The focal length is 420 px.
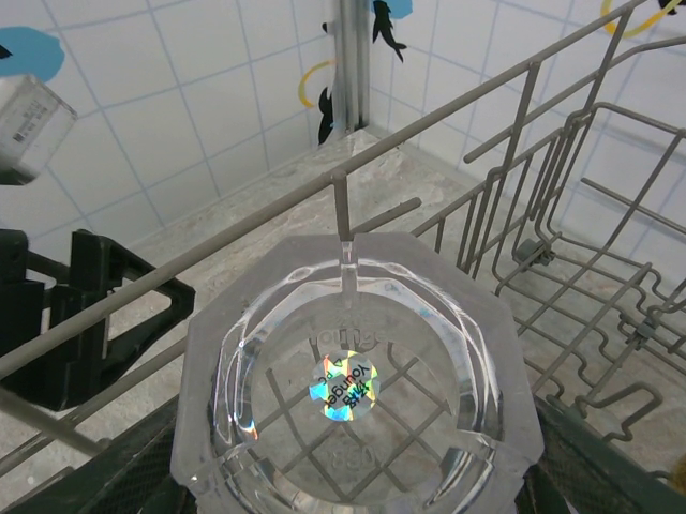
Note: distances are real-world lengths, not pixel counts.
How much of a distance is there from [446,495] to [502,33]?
1.510 feet

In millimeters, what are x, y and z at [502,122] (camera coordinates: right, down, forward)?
(176, -154, 474)

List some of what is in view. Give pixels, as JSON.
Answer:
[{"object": "clear cup", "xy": [354, 353]}]

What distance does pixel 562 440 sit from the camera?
6.5 centimetres

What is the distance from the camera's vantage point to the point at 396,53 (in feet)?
1.76

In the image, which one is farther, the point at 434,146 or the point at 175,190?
the point at 434,146

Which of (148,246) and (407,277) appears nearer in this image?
(407,277)

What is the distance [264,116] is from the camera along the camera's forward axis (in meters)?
0.56

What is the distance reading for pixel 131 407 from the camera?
13.55 inches

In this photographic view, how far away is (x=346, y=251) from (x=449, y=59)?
465mm

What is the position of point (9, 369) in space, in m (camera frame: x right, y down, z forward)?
(-0.087, 0.029, 0.107)

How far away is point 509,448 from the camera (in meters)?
0.07

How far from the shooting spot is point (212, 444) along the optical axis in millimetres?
75

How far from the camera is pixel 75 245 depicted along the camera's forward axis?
166mm

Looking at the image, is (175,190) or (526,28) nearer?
(526,28)

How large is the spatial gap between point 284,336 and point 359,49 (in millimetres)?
556

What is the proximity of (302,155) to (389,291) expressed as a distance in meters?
0.58

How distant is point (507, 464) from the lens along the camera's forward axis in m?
0.07
